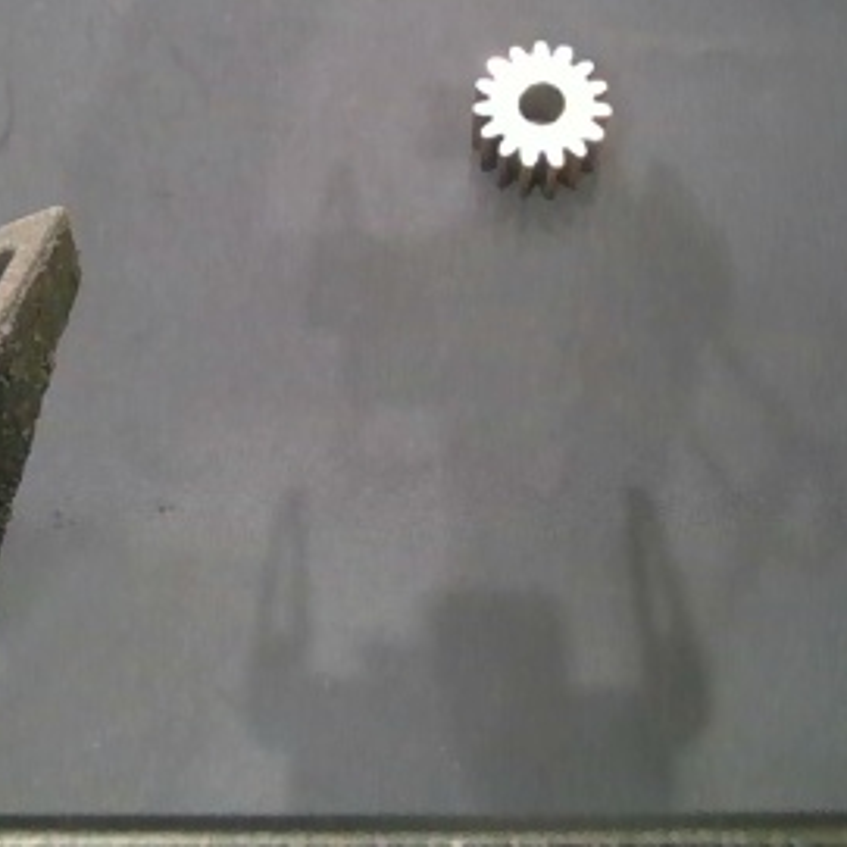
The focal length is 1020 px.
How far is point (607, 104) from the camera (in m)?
0.34
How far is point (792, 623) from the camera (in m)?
0.29
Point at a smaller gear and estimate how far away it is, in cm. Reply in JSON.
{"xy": [542, 110], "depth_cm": 32.3}
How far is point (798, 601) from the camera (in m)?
0.30
